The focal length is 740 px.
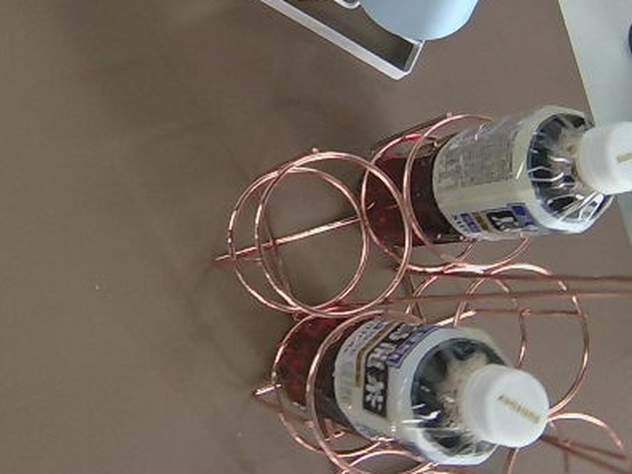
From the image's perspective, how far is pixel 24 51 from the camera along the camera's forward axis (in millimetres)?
449

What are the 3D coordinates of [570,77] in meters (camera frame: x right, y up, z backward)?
(0.197, 0.124, -0.586)

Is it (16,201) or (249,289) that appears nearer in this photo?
(16,201)

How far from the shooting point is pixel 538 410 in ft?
1.050

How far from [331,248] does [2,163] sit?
0.220 meters

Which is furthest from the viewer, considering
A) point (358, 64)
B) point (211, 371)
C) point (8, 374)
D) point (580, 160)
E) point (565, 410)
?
point (565, 410)

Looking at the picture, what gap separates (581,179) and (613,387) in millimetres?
297

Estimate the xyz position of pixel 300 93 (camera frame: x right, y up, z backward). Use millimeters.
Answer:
(-10, 99, -510)

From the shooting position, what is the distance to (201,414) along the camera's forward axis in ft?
1.555

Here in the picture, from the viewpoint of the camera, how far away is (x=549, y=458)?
1.832 feet

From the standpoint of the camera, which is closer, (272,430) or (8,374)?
(8,374)

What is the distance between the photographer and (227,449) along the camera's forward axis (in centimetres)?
47.8

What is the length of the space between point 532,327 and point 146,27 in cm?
34.8

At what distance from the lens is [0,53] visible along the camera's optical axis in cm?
44.4

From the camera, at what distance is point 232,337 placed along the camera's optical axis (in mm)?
484

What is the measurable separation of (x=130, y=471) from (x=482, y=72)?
0.373 metres

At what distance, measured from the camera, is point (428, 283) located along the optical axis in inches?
20.87

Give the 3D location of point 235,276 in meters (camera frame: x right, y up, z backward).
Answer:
(-0.053, -0.026, -0.487)

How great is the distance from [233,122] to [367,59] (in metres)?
0.109

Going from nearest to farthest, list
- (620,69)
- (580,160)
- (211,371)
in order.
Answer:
(580,160) < (211,371) < (620,69)

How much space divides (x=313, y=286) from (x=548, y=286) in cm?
18.5

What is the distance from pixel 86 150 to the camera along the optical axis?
459mm

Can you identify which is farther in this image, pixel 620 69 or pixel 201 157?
pixel 620 69
